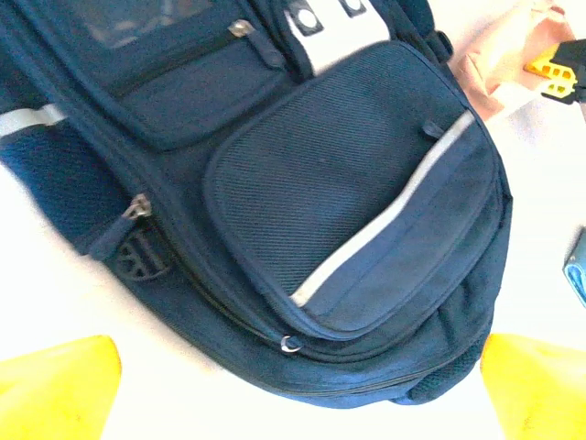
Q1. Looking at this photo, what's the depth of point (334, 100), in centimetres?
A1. 25.7 centimetres

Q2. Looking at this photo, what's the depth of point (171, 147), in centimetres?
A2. 21.4 centimetres

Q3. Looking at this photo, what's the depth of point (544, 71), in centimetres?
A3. 41.5 centimetres

